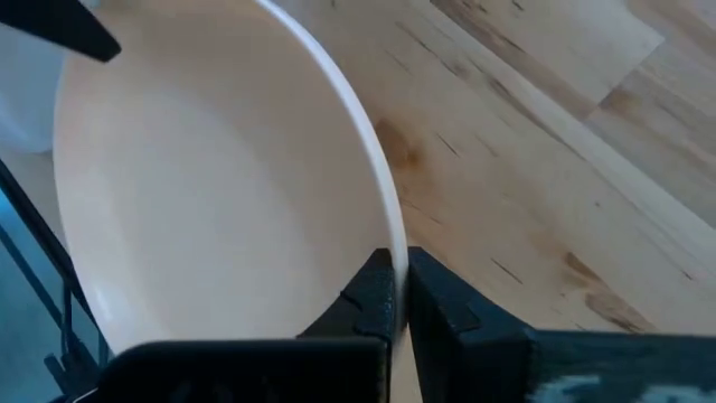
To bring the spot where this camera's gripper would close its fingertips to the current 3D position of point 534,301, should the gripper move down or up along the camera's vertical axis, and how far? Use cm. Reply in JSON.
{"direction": "down", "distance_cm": 2.9}

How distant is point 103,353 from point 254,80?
26.6 cm

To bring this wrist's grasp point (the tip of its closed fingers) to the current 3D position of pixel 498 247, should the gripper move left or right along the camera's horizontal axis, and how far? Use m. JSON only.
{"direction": "right", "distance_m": 0.055}

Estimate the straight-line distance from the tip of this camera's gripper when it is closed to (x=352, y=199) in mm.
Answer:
25

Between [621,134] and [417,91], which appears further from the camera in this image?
[417,91]

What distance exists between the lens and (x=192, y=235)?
15.5 cm

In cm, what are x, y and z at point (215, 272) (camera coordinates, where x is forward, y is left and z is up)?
(15.2, 6.3, -3.0)

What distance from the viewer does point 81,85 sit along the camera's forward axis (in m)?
0.151

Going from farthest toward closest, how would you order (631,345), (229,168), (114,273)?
1. (114,273)
2. (229,168)
3. (631,345)

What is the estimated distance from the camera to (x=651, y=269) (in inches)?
6.11

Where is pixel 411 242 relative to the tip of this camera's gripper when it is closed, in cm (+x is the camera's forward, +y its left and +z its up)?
(8.5, -1.5, -0.3)

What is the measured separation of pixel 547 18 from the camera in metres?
0.163

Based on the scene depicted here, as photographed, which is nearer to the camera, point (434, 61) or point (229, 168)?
point (229, 168)

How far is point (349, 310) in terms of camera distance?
0.223 feet

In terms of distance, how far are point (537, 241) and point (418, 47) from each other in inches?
4.41

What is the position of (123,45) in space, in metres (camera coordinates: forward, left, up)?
(0.143, 0.096, 0.062)

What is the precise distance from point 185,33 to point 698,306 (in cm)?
23.3

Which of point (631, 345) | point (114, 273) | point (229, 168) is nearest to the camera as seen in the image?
point (631, 345)

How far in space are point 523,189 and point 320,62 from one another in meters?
0.115

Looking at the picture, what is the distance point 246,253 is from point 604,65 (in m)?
0.172

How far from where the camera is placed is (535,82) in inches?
6.55

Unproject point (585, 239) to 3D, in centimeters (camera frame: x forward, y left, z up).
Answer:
(16.3, -10.0, -1.7)

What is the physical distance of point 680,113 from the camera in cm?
14.8

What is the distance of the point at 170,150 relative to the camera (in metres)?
0.154

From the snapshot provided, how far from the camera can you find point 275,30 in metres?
0.116

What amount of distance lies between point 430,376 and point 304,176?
0.078 meters
